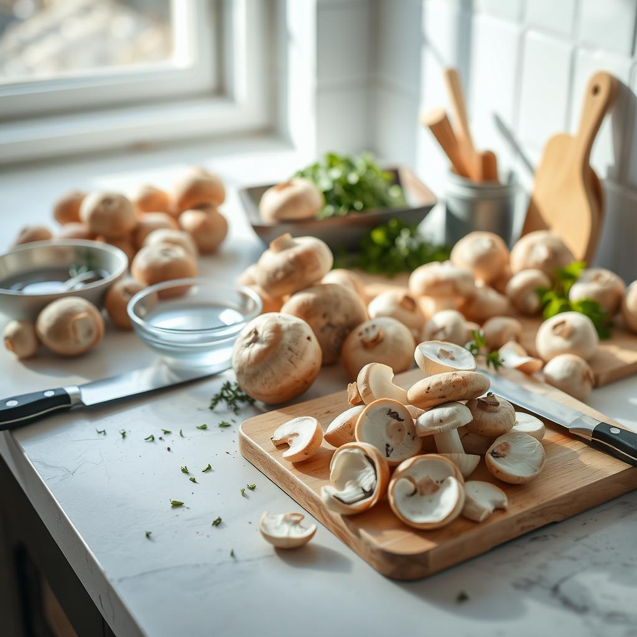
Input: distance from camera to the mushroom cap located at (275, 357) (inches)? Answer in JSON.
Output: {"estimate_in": 38.1}
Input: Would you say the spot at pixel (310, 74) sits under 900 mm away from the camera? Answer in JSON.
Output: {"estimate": false}
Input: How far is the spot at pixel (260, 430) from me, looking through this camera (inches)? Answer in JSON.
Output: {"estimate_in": 37.3}
